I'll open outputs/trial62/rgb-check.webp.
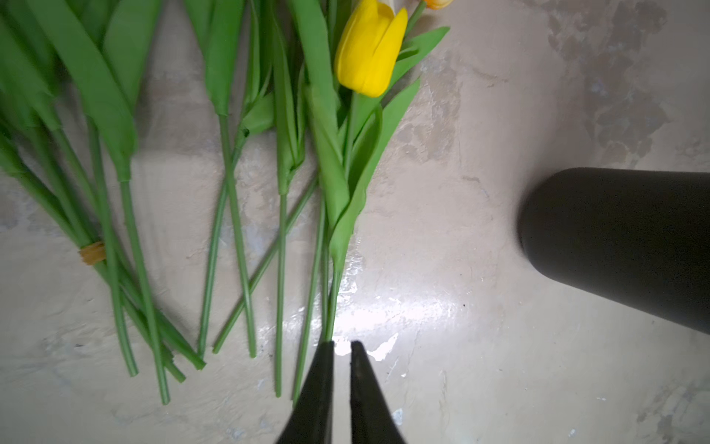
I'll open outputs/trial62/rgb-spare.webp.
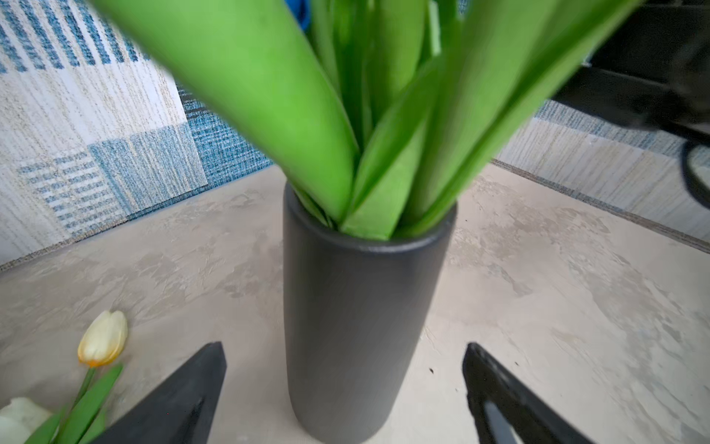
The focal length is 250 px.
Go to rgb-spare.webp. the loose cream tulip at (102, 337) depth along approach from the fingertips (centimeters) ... 9.9
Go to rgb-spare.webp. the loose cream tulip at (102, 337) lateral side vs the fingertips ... left
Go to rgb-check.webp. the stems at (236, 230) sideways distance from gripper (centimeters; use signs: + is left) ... +7.3
